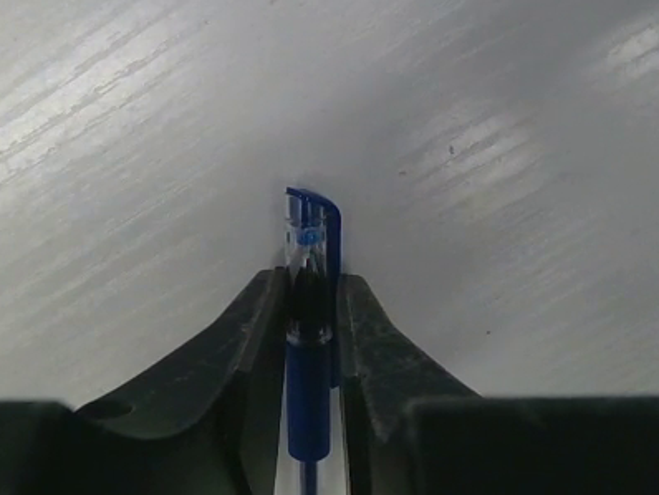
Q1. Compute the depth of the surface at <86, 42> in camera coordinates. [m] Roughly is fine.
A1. roughly 0.13 m

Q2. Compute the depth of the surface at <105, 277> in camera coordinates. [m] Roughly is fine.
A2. roughly 0.15 m

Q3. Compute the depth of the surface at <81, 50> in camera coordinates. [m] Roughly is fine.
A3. roughly 0.13 m

